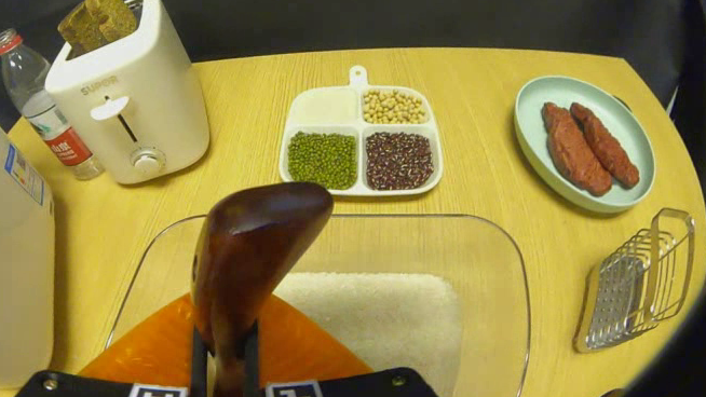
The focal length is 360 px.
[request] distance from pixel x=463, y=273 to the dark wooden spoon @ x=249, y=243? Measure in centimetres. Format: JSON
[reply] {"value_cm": 23.5}
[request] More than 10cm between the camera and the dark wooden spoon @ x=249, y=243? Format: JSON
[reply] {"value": false}
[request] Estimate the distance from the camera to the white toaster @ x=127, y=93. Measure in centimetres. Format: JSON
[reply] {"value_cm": 21.8}
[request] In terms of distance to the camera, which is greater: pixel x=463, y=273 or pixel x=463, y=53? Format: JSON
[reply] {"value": "pixel x=463, y=53"}
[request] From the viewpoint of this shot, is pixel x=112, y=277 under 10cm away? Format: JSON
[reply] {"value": false}
